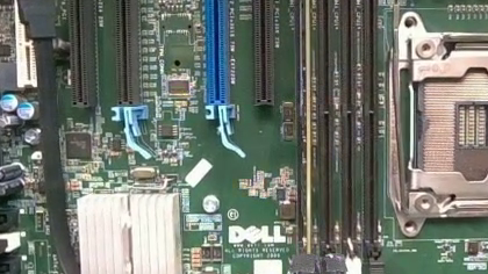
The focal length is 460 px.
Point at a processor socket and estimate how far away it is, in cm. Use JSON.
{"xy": [469, 105], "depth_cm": 20.9}
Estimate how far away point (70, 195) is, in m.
0.215
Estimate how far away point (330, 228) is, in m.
0.212
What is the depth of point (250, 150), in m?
0.213
